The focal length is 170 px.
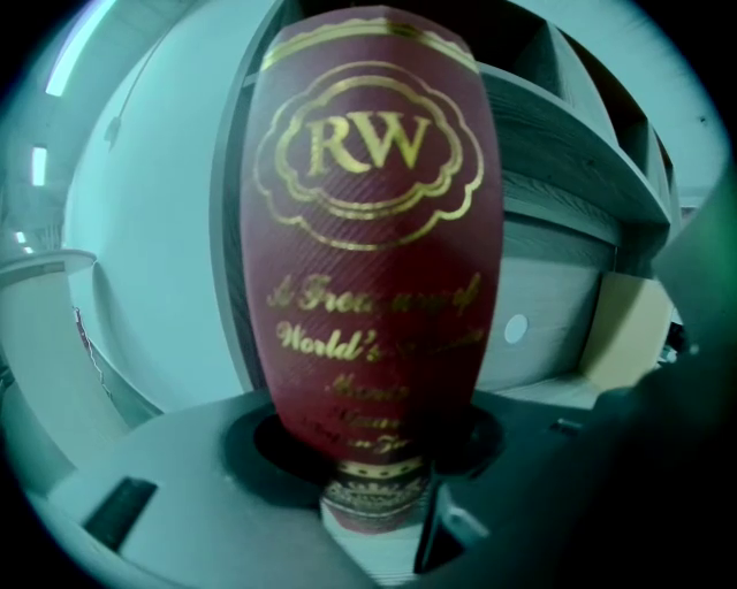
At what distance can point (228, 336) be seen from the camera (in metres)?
0.091

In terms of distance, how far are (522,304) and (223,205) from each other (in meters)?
0.356

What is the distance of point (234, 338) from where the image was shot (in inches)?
3.58

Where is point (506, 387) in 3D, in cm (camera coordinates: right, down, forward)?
(25.7, 17.4, 25.4)

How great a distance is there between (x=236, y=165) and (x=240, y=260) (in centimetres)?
5.8

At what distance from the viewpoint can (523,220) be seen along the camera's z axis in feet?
0.620

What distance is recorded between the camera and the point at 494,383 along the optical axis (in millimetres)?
252

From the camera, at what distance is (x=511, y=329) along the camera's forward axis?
229mm

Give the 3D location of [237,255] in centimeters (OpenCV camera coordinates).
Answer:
(-7.7, -2.3, 8.7)

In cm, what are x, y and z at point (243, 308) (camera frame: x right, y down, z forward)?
(-7.8, 0.9, 9.5)

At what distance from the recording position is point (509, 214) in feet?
0.617

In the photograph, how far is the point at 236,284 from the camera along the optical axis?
0.089 metres

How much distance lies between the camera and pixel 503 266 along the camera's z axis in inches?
8.12

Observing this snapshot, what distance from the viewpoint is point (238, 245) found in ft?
0.284
